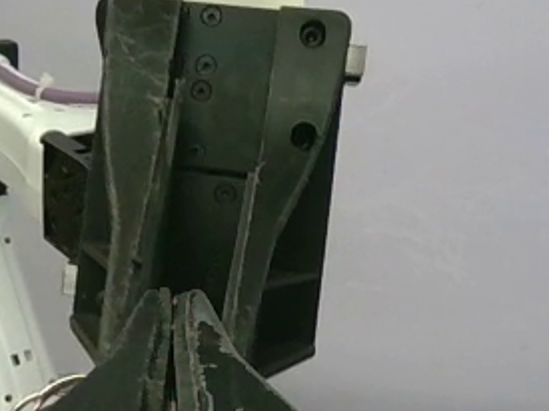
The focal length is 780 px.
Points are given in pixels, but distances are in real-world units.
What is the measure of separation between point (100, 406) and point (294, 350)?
0.146m

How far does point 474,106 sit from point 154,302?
69.8 cm

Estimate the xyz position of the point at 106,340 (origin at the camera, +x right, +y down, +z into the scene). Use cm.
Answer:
(-4.2, 3.4, 19.1)

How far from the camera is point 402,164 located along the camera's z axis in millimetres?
806

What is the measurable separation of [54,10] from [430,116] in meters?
0.377

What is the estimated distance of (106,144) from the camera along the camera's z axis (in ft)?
0.681

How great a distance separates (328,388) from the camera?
89.7 centimetres

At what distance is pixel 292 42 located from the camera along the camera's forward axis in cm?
22.4

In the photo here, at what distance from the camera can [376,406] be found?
0.908 metres

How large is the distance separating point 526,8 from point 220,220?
0.622m

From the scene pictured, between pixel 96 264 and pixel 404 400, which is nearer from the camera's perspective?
pixel 96 264

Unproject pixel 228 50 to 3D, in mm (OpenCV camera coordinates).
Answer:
(-14, -45, 226)

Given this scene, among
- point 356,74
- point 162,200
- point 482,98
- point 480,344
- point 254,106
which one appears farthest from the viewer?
point 480,344

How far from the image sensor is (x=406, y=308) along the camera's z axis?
0.865 meters

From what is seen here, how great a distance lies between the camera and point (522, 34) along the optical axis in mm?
766

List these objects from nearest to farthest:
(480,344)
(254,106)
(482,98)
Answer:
(254,106) → (482,98) → (480,344)

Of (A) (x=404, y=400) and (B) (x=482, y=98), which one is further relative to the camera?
(A) (x=404, y=400)

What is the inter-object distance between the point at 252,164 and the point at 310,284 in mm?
42

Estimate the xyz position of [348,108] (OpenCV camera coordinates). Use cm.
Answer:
(7.0, -9.5, 78.1)

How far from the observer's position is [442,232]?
0.835 metres

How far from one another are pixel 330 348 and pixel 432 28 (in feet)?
1.169

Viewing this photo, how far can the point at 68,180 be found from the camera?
362 millimetres

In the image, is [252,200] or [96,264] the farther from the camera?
[96,264]
